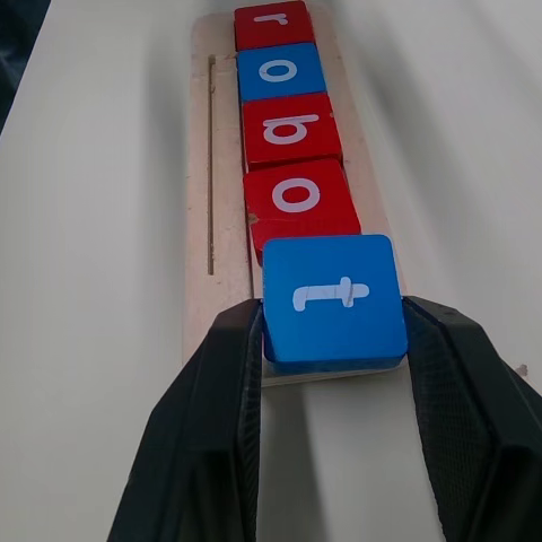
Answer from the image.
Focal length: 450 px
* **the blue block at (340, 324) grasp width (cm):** 3
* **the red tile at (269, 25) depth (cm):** 18
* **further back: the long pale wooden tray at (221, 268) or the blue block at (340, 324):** long pale wooden tray
